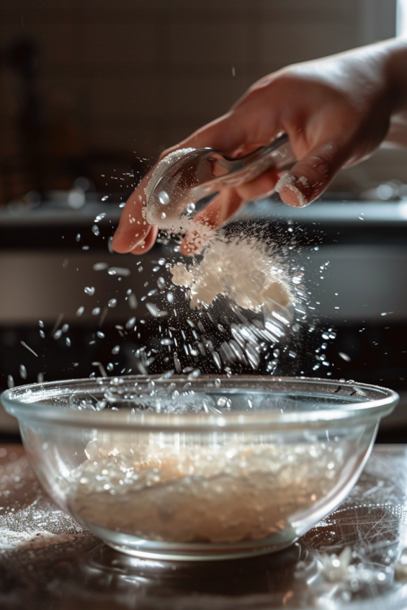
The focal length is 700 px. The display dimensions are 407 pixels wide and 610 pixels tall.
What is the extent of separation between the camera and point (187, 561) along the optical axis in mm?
457

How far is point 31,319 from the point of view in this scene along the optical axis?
1.83m

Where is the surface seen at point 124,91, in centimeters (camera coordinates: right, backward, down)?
(-30, -266, -81)

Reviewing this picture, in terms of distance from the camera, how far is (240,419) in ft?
1.36

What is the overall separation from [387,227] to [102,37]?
1431 millimetres

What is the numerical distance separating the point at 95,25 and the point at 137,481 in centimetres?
250

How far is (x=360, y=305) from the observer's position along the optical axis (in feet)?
5.84

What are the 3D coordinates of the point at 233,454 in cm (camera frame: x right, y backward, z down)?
(2, -44, 9)

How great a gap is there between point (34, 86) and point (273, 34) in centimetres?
93

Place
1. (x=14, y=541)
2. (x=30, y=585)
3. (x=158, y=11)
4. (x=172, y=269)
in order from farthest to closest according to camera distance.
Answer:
(x=158, y=11)
(x=172, y=269)
(x=14, y=541)
(x=30, y=585)

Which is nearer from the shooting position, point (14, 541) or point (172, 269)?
point (14, 541)

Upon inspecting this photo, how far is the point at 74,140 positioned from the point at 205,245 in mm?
2018

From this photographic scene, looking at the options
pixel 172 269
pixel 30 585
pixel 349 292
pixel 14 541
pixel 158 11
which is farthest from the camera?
pixel 158 11

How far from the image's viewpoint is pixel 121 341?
5.83 feet

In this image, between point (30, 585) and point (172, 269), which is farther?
point (172, 269)

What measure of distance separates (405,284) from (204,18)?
1.41 meters

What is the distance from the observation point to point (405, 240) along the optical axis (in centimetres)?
184

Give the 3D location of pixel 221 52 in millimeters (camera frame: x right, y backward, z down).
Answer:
(68, -2656, -961)

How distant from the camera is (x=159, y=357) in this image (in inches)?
30.5

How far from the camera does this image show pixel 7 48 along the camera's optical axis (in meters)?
2.63

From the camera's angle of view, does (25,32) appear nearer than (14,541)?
No

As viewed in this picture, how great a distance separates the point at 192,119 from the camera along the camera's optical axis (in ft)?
8.74

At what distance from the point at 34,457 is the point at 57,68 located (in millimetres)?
2418
